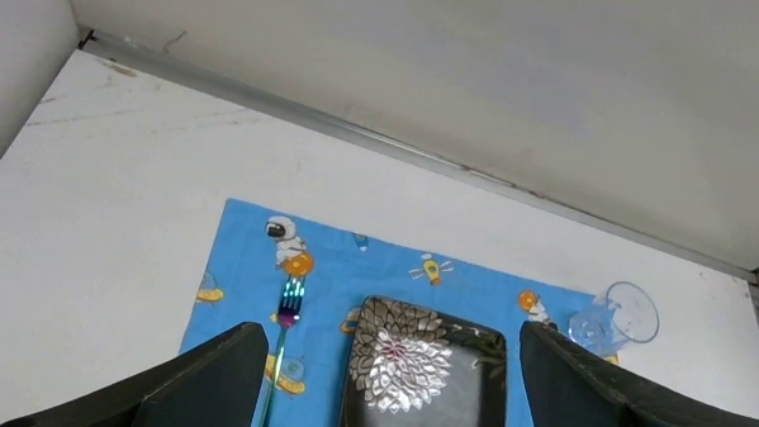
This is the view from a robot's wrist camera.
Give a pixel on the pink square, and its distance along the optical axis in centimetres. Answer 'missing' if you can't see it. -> missing
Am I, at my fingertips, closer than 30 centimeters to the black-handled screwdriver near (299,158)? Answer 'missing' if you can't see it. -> missing
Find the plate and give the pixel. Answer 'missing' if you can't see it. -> (423,393)
